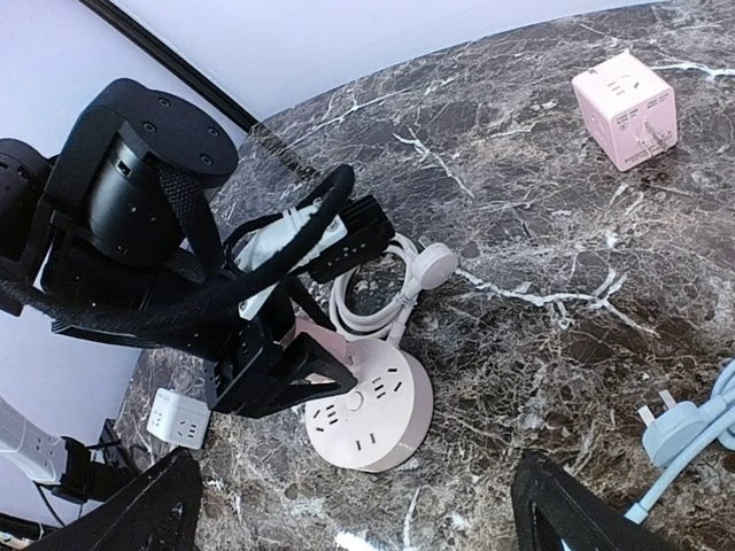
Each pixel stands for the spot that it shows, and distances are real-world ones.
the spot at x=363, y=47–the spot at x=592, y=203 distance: 18.6 inches
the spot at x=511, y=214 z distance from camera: 11.9 inches
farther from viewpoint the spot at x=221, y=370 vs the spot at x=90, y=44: The spot at x=90, y=44
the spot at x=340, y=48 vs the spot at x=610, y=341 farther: The spot at x=340, y=48
